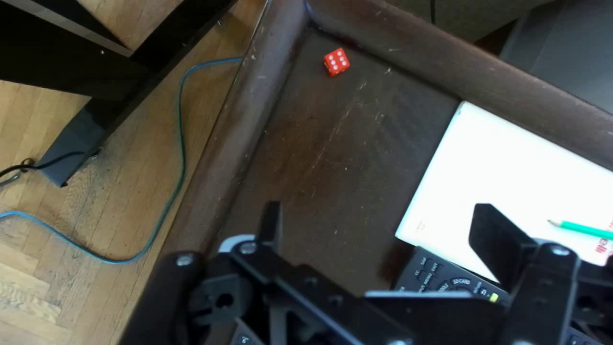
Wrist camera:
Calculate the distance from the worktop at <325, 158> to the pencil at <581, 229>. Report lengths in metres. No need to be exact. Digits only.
0.22

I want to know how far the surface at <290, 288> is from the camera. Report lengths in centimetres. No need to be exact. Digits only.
9

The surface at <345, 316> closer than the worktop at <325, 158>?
Yes

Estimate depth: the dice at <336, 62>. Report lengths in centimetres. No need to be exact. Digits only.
27

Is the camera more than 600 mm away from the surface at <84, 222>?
Yes

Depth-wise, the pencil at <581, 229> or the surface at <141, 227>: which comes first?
pencil at <581, 229>

